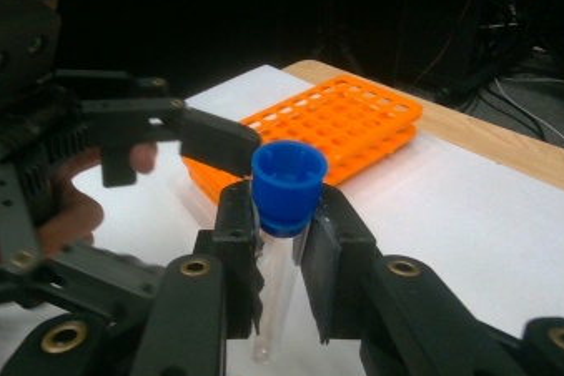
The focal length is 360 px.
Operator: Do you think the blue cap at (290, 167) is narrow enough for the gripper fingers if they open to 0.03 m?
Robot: yes
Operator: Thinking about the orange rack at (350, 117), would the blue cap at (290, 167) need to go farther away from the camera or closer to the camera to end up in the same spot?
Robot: farther
